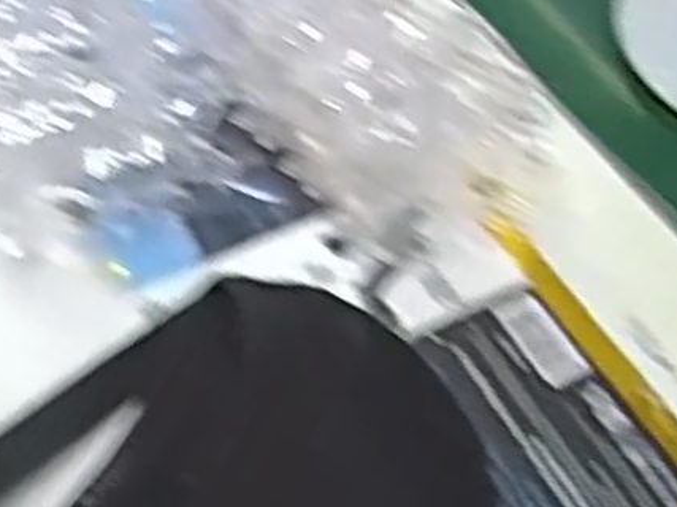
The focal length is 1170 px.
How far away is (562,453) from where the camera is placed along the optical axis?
45.9cm

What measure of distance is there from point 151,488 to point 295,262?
14.5 centimetres

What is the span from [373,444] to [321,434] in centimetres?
1.9

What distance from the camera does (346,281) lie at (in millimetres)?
513

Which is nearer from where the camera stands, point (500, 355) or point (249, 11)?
point (500, 355)

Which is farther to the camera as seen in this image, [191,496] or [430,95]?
[430,95]

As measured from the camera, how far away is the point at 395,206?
20.59 inches

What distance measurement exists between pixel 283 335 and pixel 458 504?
88 millimetres

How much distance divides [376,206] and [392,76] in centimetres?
6.5

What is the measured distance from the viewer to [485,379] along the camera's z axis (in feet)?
1.582

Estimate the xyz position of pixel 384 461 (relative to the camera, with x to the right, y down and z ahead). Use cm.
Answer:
(1.6, 7.3, 41.4)

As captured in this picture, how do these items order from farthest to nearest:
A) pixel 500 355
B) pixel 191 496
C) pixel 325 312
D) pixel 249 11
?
pixel 249 11 → pixel 500 355 → pixel 325 312 → pixel 191 496

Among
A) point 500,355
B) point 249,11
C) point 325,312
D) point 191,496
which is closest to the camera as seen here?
point 191,496

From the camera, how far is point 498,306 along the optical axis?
508 millimetres

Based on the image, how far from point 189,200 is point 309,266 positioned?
66 mm

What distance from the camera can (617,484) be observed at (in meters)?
0.448

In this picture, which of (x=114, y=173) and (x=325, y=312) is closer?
(x=325, y=312)

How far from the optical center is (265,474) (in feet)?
1.321

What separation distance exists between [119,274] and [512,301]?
6.86 inches

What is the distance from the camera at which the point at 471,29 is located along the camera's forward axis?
1.651ft

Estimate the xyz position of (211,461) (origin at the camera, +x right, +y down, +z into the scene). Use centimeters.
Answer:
(-4.3, 7.1, 40.2)

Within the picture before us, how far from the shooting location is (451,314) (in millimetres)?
504

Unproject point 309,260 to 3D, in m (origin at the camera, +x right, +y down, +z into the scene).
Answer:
(-0.013, 0.003, 0.520)
